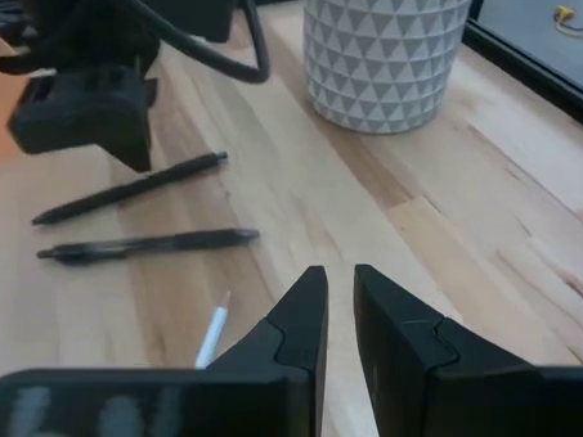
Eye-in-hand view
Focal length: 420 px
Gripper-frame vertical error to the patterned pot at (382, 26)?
up 7.2cm
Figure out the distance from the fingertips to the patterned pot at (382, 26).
23.9cm
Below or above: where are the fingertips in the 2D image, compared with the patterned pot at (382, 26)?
below
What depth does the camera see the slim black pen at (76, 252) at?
26.7cm
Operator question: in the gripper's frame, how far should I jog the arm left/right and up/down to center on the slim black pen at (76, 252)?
left 15.4cm / down 6.6cm
